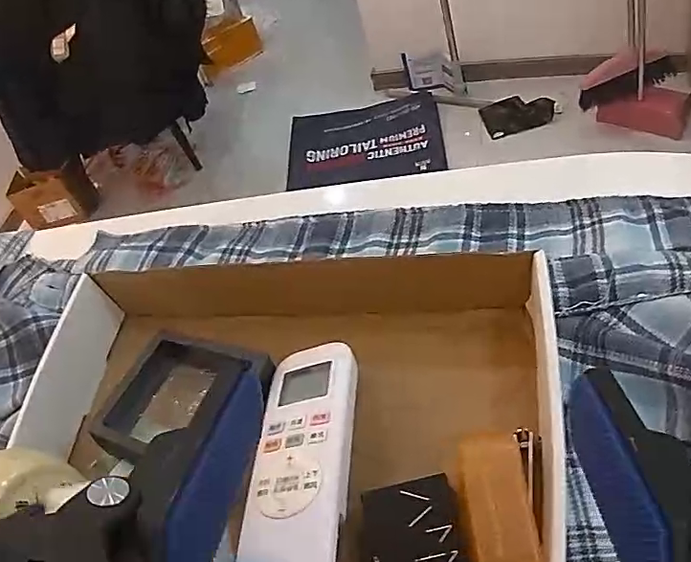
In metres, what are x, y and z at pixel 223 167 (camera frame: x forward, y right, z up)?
(1.741, -0.375, 0.339)

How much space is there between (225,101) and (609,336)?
197.4 centimetres

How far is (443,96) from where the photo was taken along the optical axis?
1.621 metres

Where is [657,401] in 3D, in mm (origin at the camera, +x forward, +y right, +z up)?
(212, 125, -52)

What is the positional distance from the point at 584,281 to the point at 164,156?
168.6 centimetres

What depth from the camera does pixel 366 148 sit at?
1.540 m

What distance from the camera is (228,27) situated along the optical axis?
205.1 cm

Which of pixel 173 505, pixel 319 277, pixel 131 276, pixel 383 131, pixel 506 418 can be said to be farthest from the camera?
pixel 383 131

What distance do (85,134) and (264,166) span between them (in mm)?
530

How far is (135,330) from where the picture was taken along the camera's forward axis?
32.1 centimetres

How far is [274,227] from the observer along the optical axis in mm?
355

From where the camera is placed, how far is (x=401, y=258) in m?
0.252

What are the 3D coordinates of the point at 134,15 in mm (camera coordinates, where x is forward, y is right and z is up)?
(1227, -515, 608)

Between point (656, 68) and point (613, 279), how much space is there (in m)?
1.385

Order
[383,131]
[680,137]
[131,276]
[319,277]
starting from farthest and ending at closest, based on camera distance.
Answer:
1. [383,131]
2. [680,137]
3. [131,276]
4. [319,277]

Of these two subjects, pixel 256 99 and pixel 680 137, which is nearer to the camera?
pixel 680 137

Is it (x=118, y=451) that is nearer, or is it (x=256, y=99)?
(x=118, y=451)

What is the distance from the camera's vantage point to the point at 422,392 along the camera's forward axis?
0.833 ft

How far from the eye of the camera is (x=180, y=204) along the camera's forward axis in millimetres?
1679

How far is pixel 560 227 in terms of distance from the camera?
0.963ft

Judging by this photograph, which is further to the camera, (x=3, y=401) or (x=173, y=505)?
(x=3, y=401)

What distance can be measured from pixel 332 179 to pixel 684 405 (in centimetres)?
132.7

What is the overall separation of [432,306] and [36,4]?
1.379m
